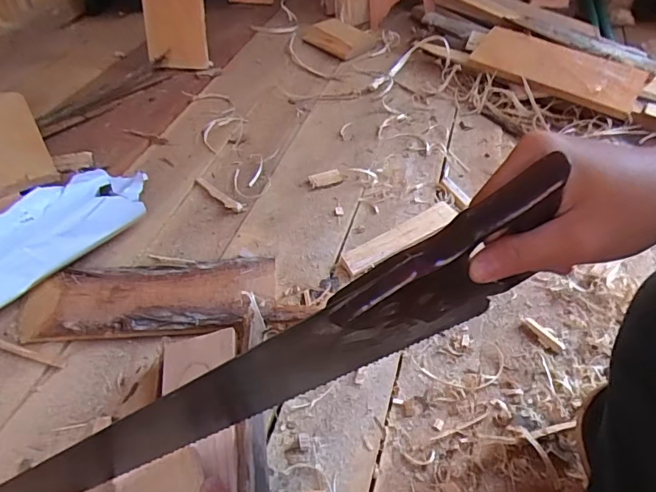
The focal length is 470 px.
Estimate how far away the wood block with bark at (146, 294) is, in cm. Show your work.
Opposite edges: (20, 309), (275, 293)
Actual span ≈ 25.6 cm
Apparent span = √((275 − 20)² + (309 − 293)²) = 256 px
Distance = focal length × actual span ÷ apparent span = 470 × 25.6 ÷ 256 = 47.0 cm
